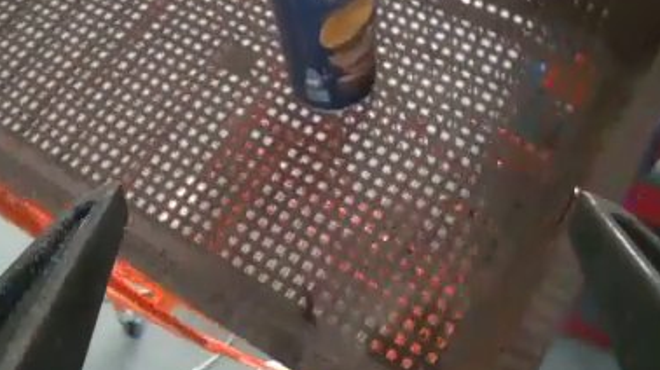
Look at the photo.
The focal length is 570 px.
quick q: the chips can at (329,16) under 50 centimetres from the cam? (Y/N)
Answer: Y
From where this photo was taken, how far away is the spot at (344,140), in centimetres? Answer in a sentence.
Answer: The camera is separated from the spot at (344,140) by 42.0 centimetres.
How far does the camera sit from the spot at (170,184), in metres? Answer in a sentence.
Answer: The spot at (170,184) has a depth from the camera of 0.415 metres.
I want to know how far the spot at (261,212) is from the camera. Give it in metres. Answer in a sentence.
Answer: From the viewpoint of this photo, the spot at (261,212) is 0.403 metres away.
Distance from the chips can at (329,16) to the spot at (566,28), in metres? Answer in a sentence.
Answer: The vector from the spot at (566,28) to the chips can at (329,16) has a length of 0.205 metres.
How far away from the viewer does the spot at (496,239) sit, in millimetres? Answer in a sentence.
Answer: The distance between the lens and the spot at (496,239) is 387 millimetres.
